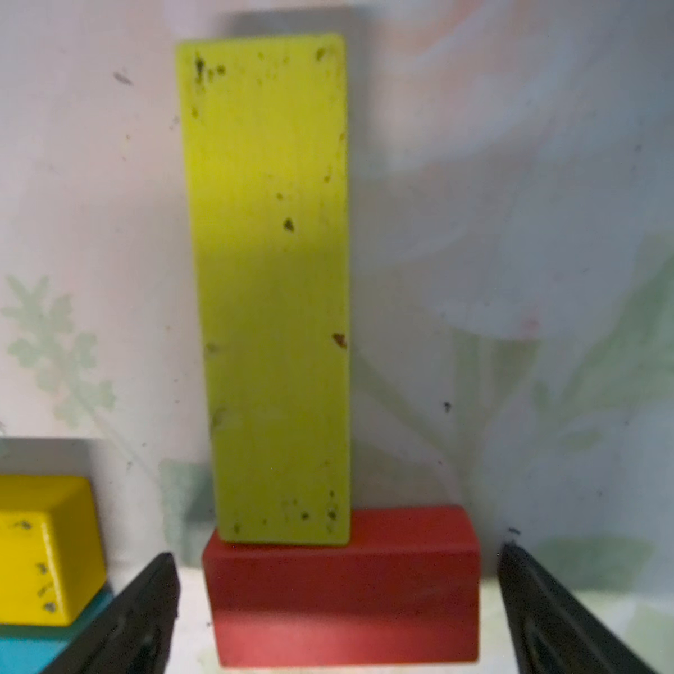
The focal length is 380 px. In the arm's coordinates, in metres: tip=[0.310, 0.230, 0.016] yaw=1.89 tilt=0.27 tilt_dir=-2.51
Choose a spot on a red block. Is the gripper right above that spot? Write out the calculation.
Red block: pixel (370, 602)
Where the gripper would land: (326, 560)
Error right in the picture ≈ 0.011 m
Error up in the picture ≈ 0.001 m
Picture right, in the arm's axes = (cos(yaw), sin(yaw)) = (cos(1.89), sin(1.89)) = (-0.314, 0.949)
Picture up, in the arm's axes = (-sin(yaw), cos(yaw)) = (-0.949, -0.314)
Move = error right · picture right + error up · picture up = 0.011 · (-0.314, 0.949) + 0.001 · (-0.949, -0.314) = (-0.004, 0.010) m
New position = tip + move = (0.310, 0.230) + (-0.004, 0.010) = (0.306, 0.240) m
Distance to move = √((-0.004)² + 0.010²) = 0.011 m
Lined up (within 0.02 m)? 0.011 < 0.02, so yes
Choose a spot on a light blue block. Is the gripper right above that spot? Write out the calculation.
Light blue block: pixel (10, 649)
Where the gripper would land: (326, 560)
Error right in the picture ≈ -0.077 m
Error up in the picture ≈ -0.019 m
Picture right, in the arm's axes = (cos(yaw), sin(yaw)) = (cos(1.89), sin(1.89)) = (-0.314, 0.949)
Picture up, in the arm's axes = (-sin(yaw), cos(yaw)) = (-0.949, -0.314)
Move = error right · picture right + error up · picture up = -0.077 · (-0.314, 0.949) + (-0.019) · (-0.949, -0.314) = (0.042, -0.067) m
New position = tip + move = (0.310, 0.230) + (0.042, -0.067) = (0.352, 0.163) m
Distance to move = √(0.042² + (-0.067)²) = 0.079 m
Lined up (within 0.02 m)? 0.079 ≥ 0.02, so no
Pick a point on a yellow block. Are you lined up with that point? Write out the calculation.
Yellow block: pixel (262, 90)
Where the gripper would land: (326, 560)
Error right in the picture ≈ -0.011 m
Error up in the picture ≈ 0.095 m
Picture right, in the arm's axes = (cos(yaw), sin(yaw)) = (cos(1.89), sin(1.89)) = (-0.314, 0.949)
Picture up, in the arm's axes = (-sin(yaw), cos(yaw)) = (-0.949, -0.314)
Move = error right · picture right + error up · picture up = -0.011 · (-0.314, 0.949) + 0.095 · (-0.949, -0.314) = (-0.087, -0.040) m
New position = tip + move = (0.310, 0.230) + (-0.087, -0.040) = (0.223, 0.190) m
Distance to move = √((-0.087)² + (-0.040)²) = 0.096 m
Lined up (within 0.02 m)? 0.096 ≥ 0.02, so no
